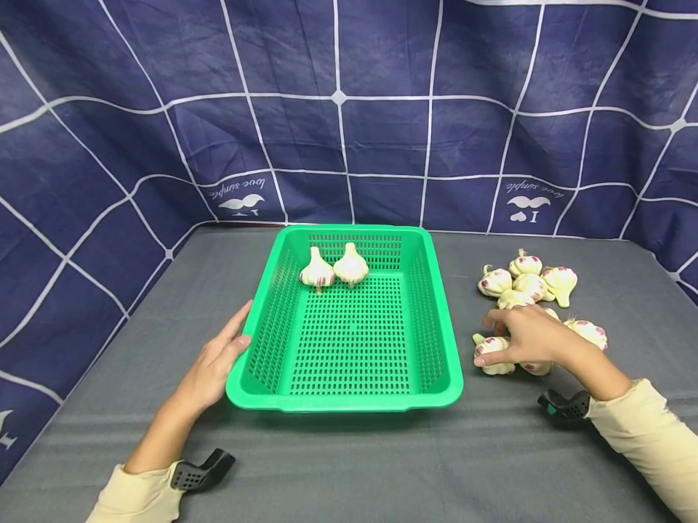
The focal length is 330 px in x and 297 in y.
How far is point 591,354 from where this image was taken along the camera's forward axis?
37.0 cm

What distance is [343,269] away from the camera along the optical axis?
586mm

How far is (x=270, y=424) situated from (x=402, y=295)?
299 millimetres

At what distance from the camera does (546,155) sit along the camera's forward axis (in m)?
0.569

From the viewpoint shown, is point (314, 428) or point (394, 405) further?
point (314, 428)

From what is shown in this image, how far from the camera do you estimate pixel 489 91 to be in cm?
51.3

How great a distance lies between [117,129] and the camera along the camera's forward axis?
50.8 cm

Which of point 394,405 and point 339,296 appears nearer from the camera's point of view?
point 394,405

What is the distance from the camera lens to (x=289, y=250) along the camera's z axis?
58.9 centimetres

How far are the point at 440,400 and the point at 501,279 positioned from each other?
0.957 ft

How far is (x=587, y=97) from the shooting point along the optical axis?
0.514 metres

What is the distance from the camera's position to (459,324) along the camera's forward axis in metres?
0.561

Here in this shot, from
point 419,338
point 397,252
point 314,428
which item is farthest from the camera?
point 397,252

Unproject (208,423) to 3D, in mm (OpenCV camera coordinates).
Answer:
(-182, 235, 454)

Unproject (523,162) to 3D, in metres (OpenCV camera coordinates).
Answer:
(0.328, -0.207, 0.603)

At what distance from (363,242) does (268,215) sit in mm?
258

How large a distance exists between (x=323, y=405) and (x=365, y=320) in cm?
22.0

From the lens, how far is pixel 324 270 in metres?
0.589

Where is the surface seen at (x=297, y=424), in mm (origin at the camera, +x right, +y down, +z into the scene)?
(-67, 237, 445)

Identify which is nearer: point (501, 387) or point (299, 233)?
point (501, 387)

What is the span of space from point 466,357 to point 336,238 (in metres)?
0.313

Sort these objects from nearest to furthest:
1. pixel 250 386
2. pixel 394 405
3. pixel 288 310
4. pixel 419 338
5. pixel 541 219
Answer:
pixel 394 405, pixel 250 386, pixel 419 338, pixel 288 310, pixel 541 219

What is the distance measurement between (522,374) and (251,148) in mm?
632
